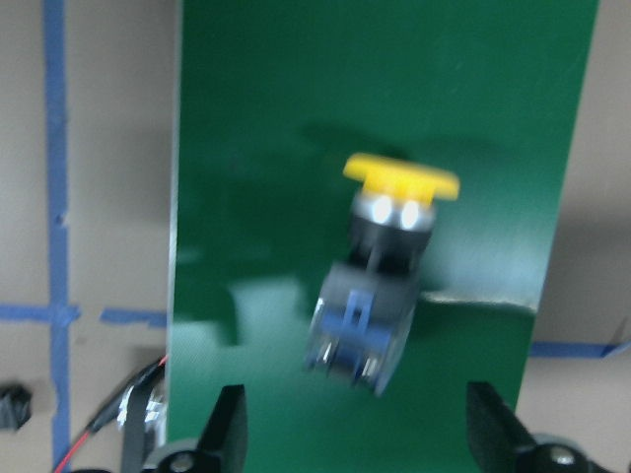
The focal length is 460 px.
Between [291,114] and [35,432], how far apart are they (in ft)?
0.783

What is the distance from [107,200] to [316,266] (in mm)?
128

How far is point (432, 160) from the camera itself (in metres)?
0.172

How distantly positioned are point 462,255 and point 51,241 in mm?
205

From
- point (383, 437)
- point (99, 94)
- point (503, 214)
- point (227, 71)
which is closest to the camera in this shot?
point (227, 71)

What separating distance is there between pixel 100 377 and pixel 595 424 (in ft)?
1.017

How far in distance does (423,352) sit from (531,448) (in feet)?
0.272

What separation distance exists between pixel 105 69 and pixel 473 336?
21.3cm

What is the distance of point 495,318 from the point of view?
18.8 cm

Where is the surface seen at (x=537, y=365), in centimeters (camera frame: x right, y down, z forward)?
(13.6, 7.9, 28.3)

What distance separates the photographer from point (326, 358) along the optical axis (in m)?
0.170

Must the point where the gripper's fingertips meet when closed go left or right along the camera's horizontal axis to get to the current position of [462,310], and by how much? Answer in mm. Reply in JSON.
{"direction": "right", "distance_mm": 47}

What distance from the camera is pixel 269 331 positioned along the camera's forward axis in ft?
0.599

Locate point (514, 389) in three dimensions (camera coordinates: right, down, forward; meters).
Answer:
(0.084, 0.065, 0.196)

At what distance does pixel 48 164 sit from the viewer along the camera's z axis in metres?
0.231

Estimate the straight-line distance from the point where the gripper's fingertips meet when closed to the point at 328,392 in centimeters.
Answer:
3.3

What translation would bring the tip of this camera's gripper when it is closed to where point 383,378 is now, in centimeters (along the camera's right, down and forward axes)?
(1.2, -0.4, 1.4)

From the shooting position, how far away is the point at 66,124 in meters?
0.228

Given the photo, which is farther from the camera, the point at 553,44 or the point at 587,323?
the point at 587,323

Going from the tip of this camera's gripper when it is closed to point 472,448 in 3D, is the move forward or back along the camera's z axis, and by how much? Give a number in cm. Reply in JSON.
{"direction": "back", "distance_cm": 2.3}

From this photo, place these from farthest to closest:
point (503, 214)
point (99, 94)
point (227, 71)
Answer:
point (99, 94) > point (503, 214) > point (227, 71)

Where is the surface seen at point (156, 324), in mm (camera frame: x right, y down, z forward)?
(-90, 48, 254)

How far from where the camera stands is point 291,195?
171 millimetres

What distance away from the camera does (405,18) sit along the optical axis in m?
0.160

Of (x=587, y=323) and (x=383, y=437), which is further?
(x=587, y=323)

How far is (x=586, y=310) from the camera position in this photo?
27.8cm

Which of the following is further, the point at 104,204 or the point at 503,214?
the point at 104,204
